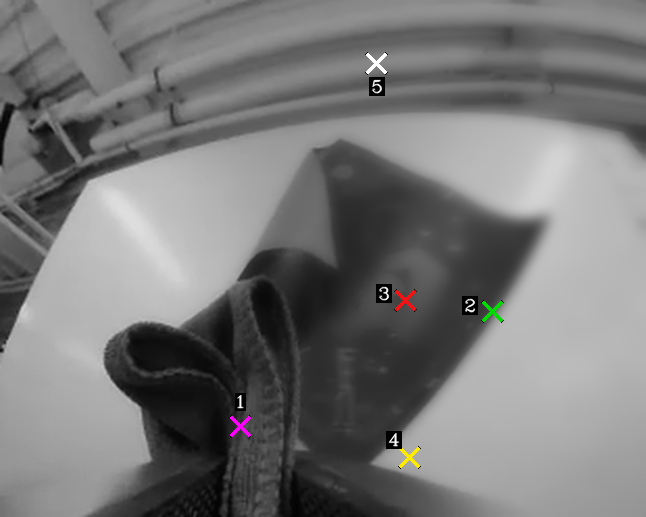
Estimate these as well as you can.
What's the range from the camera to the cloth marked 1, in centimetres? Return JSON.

{"value_cm": 6.9}

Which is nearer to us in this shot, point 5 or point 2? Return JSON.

{"value": "point 2"}

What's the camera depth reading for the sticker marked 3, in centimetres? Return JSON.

{"value_cm": 13.9}

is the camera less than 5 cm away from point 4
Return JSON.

{"value": false}

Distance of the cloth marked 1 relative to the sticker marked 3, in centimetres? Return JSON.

{"value_cm": 9.3}

